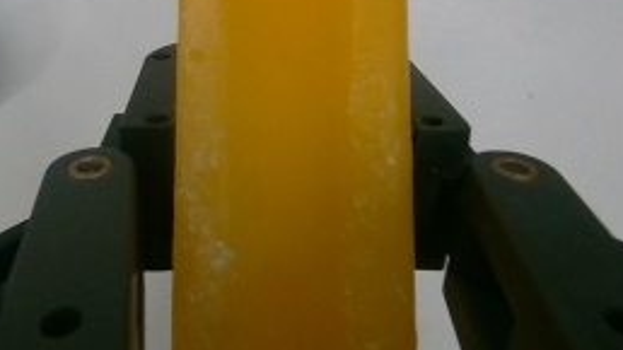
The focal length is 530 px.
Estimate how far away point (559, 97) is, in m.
0.225
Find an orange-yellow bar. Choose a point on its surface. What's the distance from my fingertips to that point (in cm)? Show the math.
Where the fingertips would meet: at (262, 76), depth ≈ 10.8 cm
Orange-yellow bar: at (293, 206), depth ≈ 7.1 cm
Forward = object depth - fingertip depth = 7.1 - 10.8 = -3.7 cm
Right of the fingertips ≈ 0.3 cm
Down from the fingertips ≈ 1.9 cm
Distance = sqrt(forward^2 + right^2 + down^2) = sqrt((-3.7)^2 + 0.3^2 + 1.9^2) = 4.2 cm
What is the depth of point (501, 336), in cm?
6.9
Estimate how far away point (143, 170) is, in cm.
8.5
